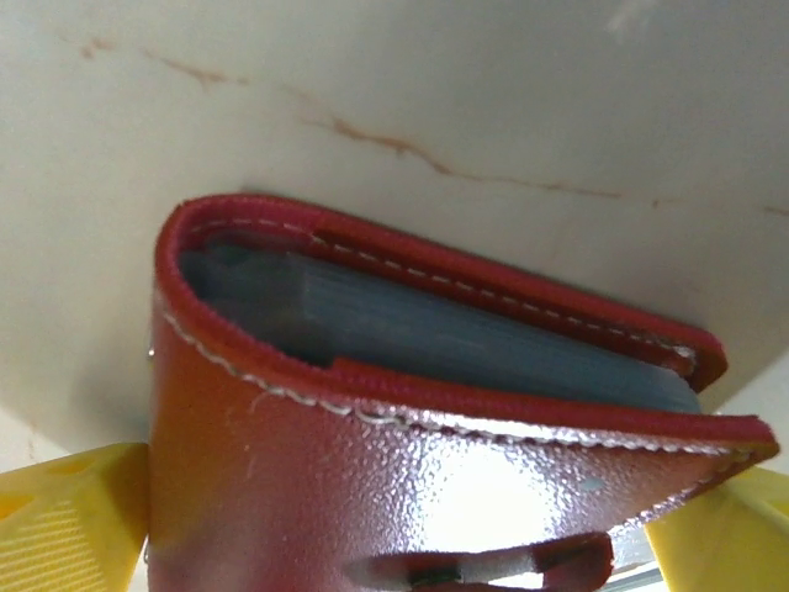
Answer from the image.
What's the depth of the dark red card holder near x=407, y=482 in this frame?
Answer: 5.9cm
